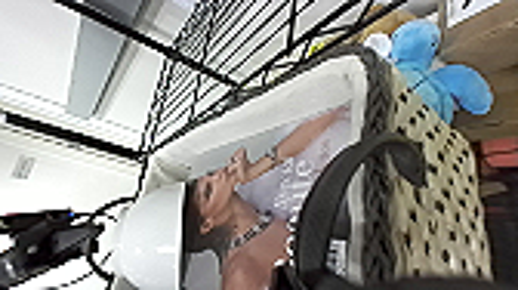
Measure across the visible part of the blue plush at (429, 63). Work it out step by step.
Physical size ≈ 16.8 cm
Opposite edges: (399, 29), (472, 112)
Size in the image = √((472 - 399)² + (112 - 29)²) = 111 px
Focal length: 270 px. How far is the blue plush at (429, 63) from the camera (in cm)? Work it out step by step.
Depth = focal length · physical size / size in the image = 270 · 16.8 / 111 = 40.9 cm
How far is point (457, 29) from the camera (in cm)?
40.0
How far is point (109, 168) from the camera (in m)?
2.473
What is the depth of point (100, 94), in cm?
113.0
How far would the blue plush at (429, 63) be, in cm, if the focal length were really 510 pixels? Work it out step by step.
Depth = focal length · physical size / size in the image = 510 · 16.8 / 111 = 77.2 cm
